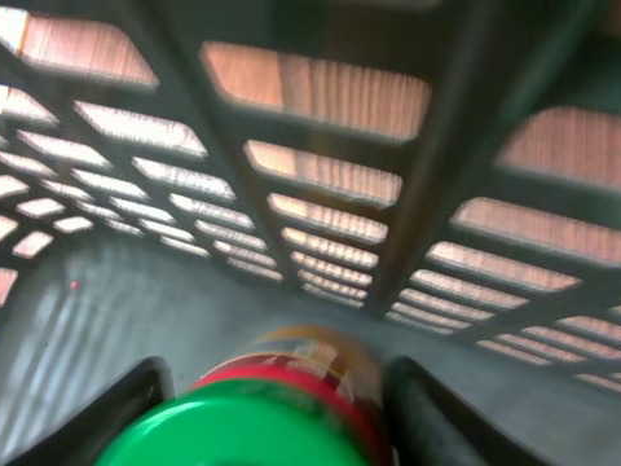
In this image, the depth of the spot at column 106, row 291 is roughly 9 inches.
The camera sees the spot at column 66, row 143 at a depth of 4 inches.
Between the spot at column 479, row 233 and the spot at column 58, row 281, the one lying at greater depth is the spot at column 58, row 281.
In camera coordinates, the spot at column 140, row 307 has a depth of 8 inches.
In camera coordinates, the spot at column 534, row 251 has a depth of 3 inches.
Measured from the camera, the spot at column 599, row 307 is 4 inches away.
